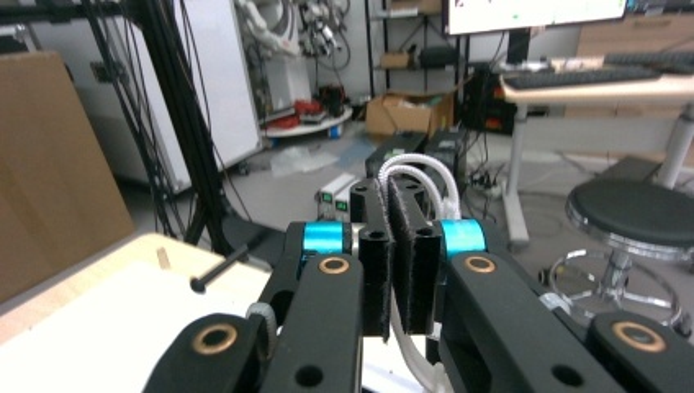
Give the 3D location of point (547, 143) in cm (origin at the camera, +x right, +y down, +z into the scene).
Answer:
(88.2, -23.1, 155.4)

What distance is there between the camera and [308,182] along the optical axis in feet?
7.172

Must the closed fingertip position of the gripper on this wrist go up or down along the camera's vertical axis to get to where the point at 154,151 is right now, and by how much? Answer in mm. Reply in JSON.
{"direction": "up", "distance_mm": 138}

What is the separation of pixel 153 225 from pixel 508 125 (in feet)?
7.642

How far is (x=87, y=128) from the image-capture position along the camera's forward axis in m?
1.568

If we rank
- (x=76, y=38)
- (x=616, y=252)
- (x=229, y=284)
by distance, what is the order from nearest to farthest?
(x=229, y=284), (x=616, y=252), (x=76, y=38)

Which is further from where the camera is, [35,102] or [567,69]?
[35,102]

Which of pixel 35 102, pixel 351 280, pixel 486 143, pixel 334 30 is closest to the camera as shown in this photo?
pixel 351 280

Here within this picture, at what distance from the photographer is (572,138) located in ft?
4.973

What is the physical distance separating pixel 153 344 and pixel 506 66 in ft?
4.853

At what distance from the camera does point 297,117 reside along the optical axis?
2830 mm

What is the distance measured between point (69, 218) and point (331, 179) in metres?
1.318

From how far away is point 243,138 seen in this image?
91.36 inches

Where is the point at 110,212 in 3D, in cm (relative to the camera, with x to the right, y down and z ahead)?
(-113.9, 7.7, 170.4)

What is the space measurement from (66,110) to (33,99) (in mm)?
111

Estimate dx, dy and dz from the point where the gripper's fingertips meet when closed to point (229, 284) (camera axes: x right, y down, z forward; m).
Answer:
(-0.161, 0.109, 0.352)

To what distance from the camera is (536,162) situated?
2138mm

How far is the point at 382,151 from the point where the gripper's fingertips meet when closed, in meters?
1.472

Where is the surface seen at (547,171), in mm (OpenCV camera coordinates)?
(1156, -143, 2037)

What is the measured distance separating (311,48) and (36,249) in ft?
6.961

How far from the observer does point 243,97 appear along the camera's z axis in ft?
7.404

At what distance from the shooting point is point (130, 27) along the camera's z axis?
1002 millimetres

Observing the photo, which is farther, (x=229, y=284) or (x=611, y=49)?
(x=611, y=49)

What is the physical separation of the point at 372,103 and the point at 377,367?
2.429m

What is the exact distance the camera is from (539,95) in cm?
107.4

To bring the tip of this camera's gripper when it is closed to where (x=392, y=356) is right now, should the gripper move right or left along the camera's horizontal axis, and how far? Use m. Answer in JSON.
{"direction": "right", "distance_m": 0.033}

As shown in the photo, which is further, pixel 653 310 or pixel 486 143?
pixel 486 143
